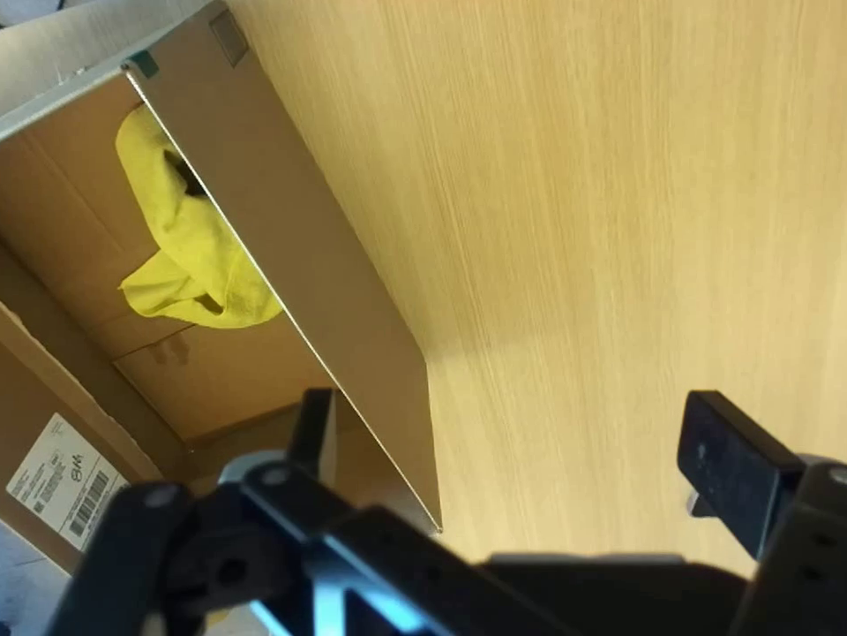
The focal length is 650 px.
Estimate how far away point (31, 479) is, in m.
0.63
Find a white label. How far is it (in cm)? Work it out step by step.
Pixel: (66, 480)
Opposite edges: (38, 517), (95, 449)
Apparent size = √((95 - 38)² + (517 - 449)²) = 89 px
Actual size ≈ 9.5 cm
Depth = focal length · actual size / apparent size = 650 · 9.5 / 89 = 69.4 cm
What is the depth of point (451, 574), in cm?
8.4
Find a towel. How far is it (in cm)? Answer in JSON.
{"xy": [201, 257], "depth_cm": 66.6}
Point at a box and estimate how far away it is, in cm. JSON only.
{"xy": [325, 283], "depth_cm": 56.4}
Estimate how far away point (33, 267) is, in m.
0.73
